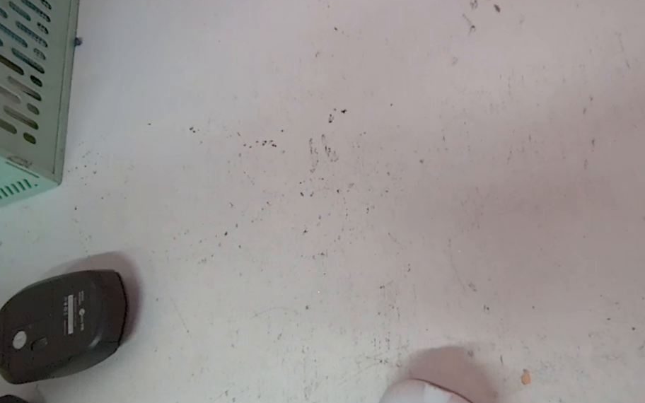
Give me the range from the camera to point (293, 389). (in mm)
Around 253 millimeters.
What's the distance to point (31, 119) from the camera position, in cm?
I'd estimate 38.9 centimeters.
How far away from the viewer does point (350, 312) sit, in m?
Somewhere near 0.254 meters.
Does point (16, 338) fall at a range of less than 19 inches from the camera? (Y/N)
Y.
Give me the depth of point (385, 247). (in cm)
25.9 centimeters from the camera.
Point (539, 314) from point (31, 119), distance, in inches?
Roughly 15.0 inches.
